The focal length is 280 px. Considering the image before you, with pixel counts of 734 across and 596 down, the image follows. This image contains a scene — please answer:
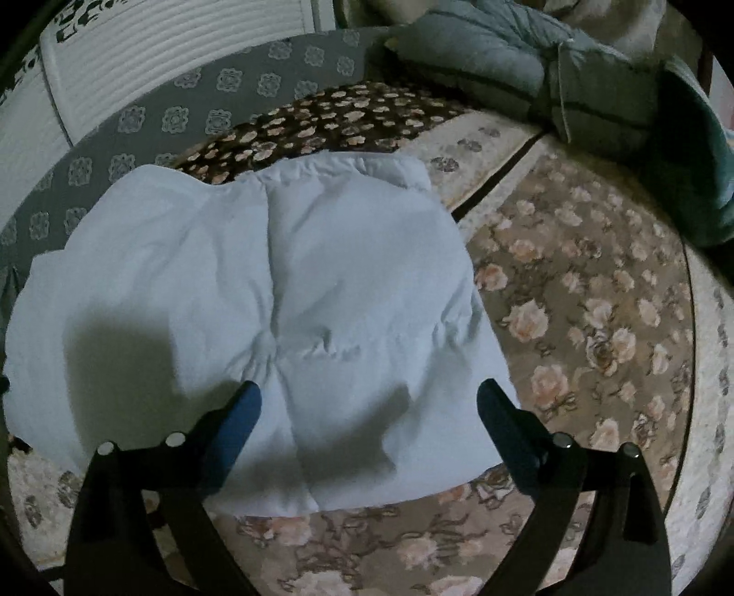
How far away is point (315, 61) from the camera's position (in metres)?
0.623

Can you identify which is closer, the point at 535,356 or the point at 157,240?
the point at 157,240

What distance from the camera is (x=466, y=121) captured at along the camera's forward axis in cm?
52.0

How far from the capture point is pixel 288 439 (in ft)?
0.425

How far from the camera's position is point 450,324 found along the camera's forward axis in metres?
0.156

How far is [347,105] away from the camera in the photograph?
0.600 metres

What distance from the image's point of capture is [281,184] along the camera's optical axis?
0.631ft

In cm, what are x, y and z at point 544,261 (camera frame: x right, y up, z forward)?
(20.9, 4.7, 28.6)

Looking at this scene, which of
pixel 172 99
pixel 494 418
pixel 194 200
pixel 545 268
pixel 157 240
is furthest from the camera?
pixel 172 99

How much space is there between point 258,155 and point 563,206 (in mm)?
556

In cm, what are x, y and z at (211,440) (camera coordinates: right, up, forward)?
(-4.8, -4.3, 7.0)

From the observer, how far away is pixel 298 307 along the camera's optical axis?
0.498 ft

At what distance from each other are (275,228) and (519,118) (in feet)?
2.381

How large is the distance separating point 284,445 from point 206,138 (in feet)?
2.472

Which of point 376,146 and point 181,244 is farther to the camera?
point 376,146

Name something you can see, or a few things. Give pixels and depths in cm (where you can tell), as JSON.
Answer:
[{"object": "white ribbed panel", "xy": [152, 60]}, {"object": "beige rose-patterned rug", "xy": [587, 312], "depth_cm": 24.1}]

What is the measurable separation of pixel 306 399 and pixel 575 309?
0.280 metres

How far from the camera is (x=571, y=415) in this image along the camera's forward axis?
7.38 inches
